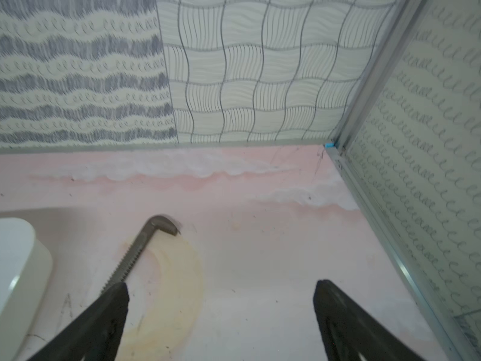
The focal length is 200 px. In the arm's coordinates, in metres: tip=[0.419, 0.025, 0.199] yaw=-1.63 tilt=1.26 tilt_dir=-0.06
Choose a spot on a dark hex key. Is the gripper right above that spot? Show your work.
Dark hex key: pixel (139, 250)
Spot straight below the gripper: (216, 355)
Gap right in the image ≈ -0.117 m
Gap up in the image ≈ 0.110 m
Image right, in the arm's axes = (cos(yaw), sin(yaw)) = (cos(-1.63), sin(-1.63)) = (-0.059, -0.998)
Image up, in the arm's axes = (-sin(yaw), cos(yaw)) = (0.998, -0.059)
Move = gap right * image right + gap up * image up = -0.117 * (-0.059, -0.998) + 0.110 * (0.998, -0.059) = (0.117, 0.110) m
New position = tip + move = (0.419, 0.025) + (0.117, 0.110) = (0.536, 0.135) m
Distance to move = sqrt(0.117^2 + 0.110^2) = 0.161 m
Lined up (within 0.02 m)? 0.161 >= 0.02, so no
